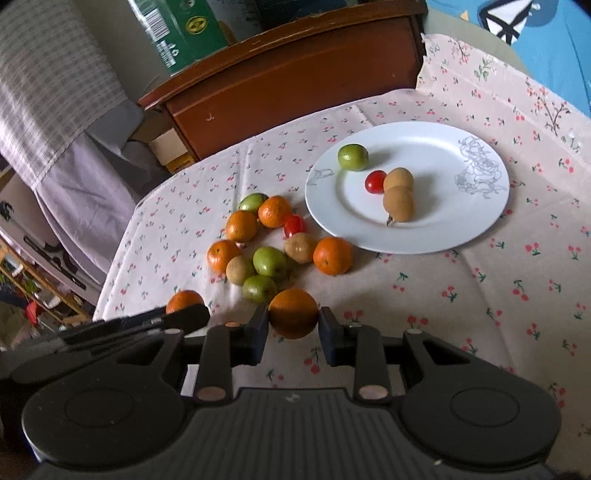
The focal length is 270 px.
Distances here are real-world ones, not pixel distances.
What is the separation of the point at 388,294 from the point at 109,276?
0.381 meters

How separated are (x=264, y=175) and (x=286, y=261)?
17.0 centimetres

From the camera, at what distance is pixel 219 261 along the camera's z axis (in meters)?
0.246

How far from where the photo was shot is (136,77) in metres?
0.634

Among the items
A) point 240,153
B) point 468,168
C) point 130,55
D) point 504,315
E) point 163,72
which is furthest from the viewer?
point 163,72

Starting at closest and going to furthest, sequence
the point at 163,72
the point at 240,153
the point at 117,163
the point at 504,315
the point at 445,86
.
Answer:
the point at 504,315 → the point at 445,86 → the point at 240,153 → the point at 117,163 → the point at 163,72

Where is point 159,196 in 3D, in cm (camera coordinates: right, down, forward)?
(-24.0, -9.3, 45.0)

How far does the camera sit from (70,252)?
0.597 metres

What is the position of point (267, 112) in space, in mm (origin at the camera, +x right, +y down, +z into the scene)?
(-40, -224, 417)

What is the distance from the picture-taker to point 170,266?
304 millimetres

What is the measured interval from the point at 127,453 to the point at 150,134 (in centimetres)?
74.0

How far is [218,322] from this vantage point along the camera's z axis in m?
0.223

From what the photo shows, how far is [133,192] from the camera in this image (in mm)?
569

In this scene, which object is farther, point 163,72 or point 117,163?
point 163,72

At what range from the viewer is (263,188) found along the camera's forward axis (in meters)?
0.332

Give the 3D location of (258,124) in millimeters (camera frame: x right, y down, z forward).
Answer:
(-57, -209, 432)

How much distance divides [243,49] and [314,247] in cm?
32.0

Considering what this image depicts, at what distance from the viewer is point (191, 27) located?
0.944 feet

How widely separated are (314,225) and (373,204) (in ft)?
0.190

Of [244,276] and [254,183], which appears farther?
[254,183]

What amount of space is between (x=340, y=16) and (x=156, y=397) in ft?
1.467

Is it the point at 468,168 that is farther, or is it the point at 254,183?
the point at 254,183

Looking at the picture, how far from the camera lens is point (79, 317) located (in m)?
0.765
